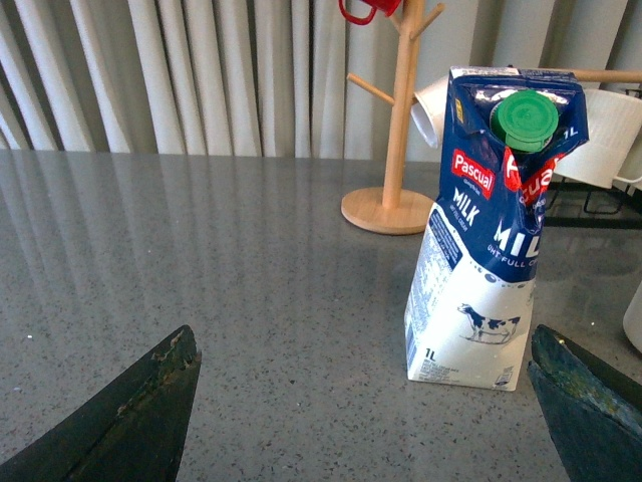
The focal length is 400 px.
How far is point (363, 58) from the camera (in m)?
0.63
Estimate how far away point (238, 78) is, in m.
0.65
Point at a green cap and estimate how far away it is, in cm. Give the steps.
Pixel: (525, 119)
Endpoints: (500, 103), (550, 136)
Span in pixels = √((550 - 500)² + (136 - 103)²) = 60 px
True span ≈ 3.0 cm
Depth = focal length · true span / span in pixels = 400 · 3.0 / 60 = 20.0 cm
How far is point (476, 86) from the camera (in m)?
0.21
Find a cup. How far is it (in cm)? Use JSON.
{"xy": [428, 110], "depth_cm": 43.2}
